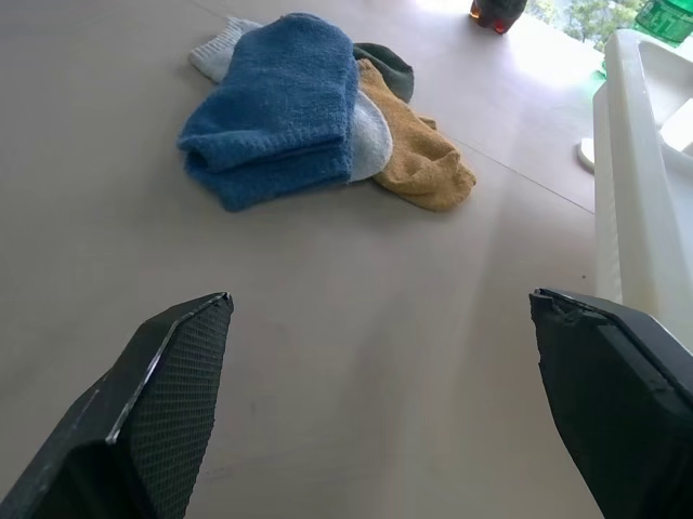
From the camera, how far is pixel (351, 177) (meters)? About 0.265m.
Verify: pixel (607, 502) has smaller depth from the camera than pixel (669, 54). Yes.
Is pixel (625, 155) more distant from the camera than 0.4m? No.
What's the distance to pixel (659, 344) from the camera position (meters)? About 0.065m.
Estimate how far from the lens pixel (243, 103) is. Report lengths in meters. About 0.260m.
